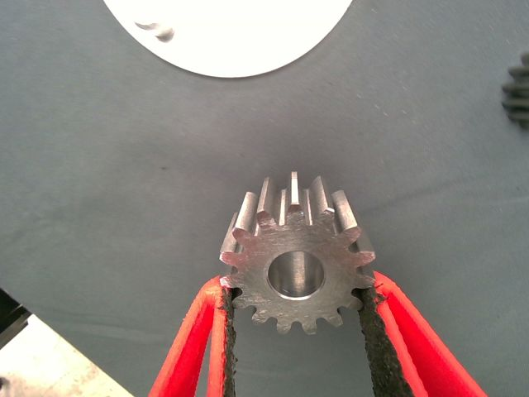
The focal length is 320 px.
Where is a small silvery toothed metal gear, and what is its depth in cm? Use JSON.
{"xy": [296, 247], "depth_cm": 7.9}
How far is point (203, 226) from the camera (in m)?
0.19
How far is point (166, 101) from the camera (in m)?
0.17
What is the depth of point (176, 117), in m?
0.17
